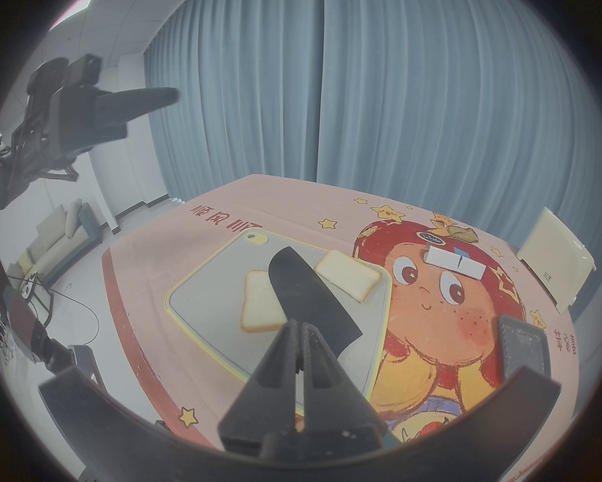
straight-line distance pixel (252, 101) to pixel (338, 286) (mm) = 1353
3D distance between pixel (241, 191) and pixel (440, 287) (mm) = 530
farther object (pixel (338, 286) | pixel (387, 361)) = pixel (338, 286)
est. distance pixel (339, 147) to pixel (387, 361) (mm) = 983
